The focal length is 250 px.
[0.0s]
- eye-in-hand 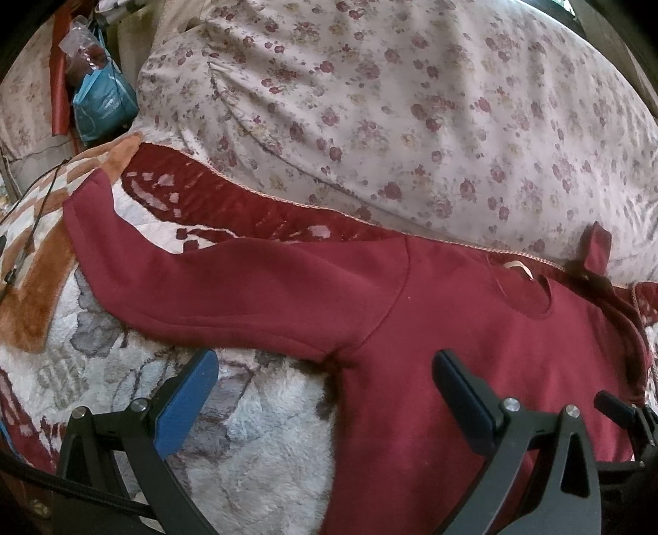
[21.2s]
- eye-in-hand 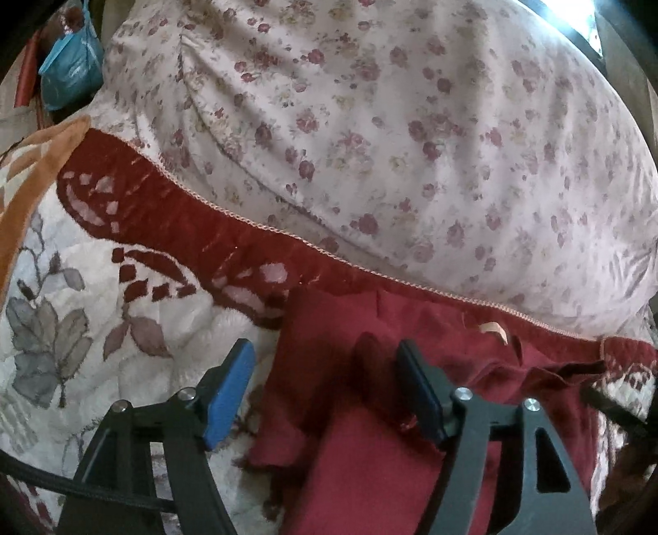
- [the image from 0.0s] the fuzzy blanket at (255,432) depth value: 5 inches
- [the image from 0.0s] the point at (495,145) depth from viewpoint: 11 inches
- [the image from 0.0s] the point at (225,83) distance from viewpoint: 13 inches
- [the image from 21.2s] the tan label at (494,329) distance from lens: 10 inches
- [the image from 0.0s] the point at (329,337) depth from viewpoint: 7 inches
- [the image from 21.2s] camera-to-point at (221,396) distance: 3 inches
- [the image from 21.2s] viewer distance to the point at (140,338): 7 inches
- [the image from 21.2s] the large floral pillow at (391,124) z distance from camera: 10 inches
